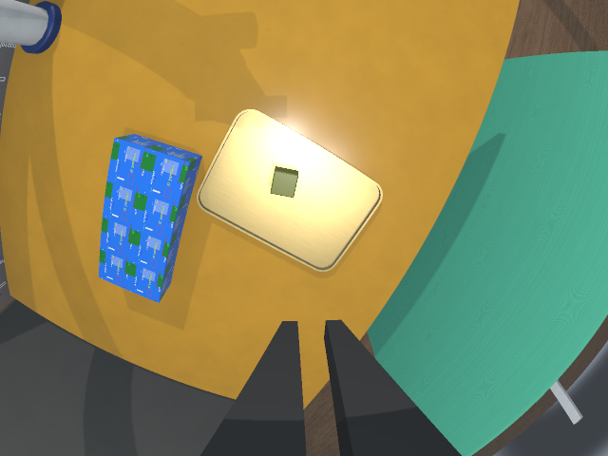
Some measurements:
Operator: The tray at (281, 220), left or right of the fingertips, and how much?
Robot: left by 11 mm
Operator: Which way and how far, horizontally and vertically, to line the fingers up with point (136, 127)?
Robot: left by 211 mm / up by 73 mm
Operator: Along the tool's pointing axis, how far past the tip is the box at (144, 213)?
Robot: ~241 mm
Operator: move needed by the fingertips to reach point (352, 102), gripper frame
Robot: right by 78 mm / up by 98 mm / forward by 290 mm
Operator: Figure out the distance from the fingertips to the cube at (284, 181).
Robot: ~260 mm
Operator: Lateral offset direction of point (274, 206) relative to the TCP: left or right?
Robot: left
